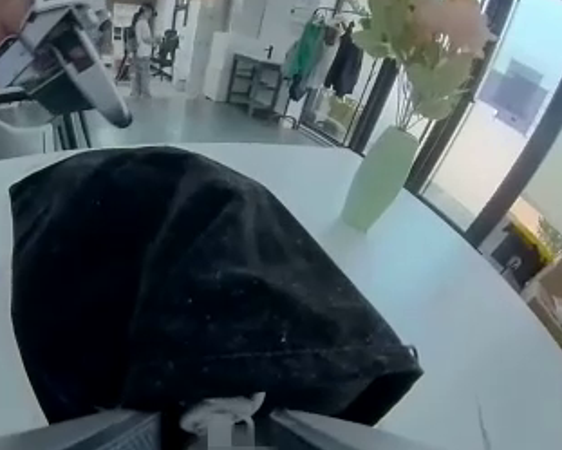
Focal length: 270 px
Estimate depth: point (217,76). Answer in feet.

Roughly 12.3 feet

Estimate depth: point (340,47). Answer in feet.

Roughly 9.1 feet

Estimate depth: point (434,183). Answer in feet.

Roughly 8.9 feet

Estimate depth: point (333,76). Answer in feet.

Roughly 9.4 feet

Estimate depth: point (194,100). Answer in feet.

Roughly 12.8 feet

Estimate depth: point (24,76). Answer in feet.

Roughly 0.6 feet

